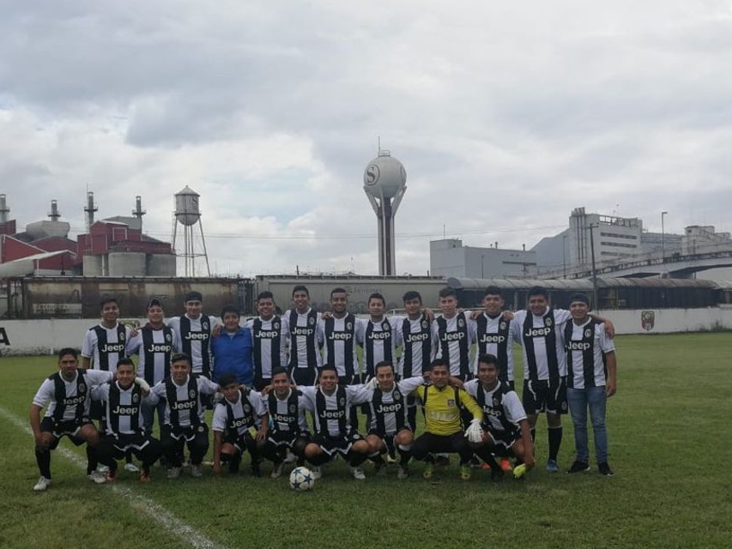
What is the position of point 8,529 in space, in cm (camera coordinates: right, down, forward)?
(-267, 191, 496)

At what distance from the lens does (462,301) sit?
4302 centimetres

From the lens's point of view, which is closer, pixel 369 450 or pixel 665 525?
pixel 665 525

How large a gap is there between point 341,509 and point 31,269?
51.3 meters

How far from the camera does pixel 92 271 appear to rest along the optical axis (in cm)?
4922

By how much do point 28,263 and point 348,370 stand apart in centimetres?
5052

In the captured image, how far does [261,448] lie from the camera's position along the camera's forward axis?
677cm

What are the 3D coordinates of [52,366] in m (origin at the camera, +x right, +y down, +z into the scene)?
(-9.61, 2.83, 20.74)

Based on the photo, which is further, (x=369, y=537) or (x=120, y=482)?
(x=120, y=482)

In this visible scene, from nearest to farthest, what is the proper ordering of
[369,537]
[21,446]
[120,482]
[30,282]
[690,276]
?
[369,537]
[120,482]
[21,446]
[30,282]
[690,276]

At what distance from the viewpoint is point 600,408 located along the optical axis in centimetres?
692

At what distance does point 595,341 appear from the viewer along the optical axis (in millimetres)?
6972

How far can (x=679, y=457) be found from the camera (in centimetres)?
759

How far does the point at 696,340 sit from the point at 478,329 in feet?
98.3

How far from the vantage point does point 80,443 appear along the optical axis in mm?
6506

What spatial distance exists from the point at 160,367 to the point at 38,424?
1.46 meters

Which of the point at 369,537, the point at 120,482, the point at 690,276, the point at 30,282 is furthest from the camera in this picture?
the point at 690,276

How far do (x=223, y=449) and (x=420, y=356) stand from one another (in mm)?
2335

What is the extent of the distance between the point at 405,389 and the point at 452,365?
63cm

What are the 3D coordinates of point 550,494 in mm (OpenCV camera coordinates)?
(1586, 1906, 6114)

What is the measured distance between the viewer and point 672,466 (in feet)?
23.6

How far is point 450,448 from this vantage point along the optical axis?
6762mm

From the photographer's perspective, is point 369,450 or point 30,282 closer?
point 369,450
